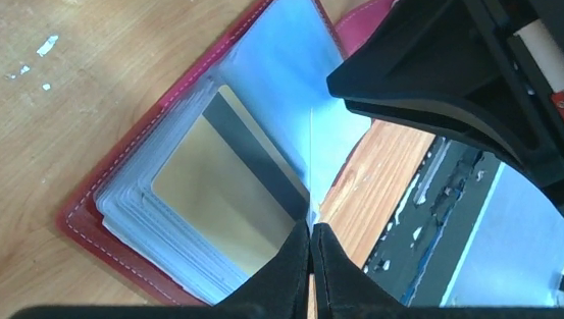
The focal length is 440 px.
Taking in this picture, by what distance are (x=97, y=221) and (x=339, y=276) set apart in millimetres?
102

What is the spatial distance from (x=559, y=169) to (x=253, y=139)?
0.116 m

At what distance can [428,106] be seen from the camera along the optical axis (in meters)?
0.169

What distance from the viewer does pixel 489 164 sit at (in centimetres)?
41.1

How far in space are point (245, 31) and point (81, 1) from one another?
0.219ft

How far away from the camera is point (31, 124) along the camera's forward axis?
0.148 meters

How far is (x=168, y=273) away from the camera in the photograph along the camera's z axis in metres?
0.174

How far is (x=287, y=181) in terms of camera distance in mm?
208

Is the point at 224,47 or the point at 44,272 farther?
the point at 224,47

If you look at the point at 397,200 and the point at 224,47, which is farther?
the point at 397,200

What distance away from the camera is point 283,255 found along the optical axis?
107 mm

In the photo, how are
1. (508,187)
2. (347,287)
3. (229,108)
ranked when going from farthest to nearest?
(508,187), (229,108), (347,287)

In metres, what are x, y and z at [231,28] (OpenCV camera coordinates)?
(-0.022, -0.058, 0.198)

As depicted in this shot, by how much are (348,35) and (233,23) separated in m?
0.080

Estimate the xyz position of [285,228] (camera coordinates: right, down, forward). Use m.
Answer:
(0.002, 0.032, 0.206)

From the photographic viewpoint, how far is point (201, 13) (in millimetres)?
187

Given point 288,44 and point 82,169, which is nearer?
point 82,169

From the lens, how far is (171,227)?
0.540 ft

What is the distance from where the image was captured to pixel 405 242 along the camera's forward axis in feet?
1.065

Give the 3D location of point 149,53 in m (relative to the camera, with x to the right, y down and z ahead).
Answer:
(-0.050, -0.040, 0.173)

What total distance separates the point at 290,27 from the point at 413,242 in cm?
20.3

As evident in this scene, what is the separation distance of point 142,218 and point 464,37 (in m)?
0.137

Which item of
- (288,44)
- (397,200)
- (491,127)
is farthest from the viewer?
(397,200)
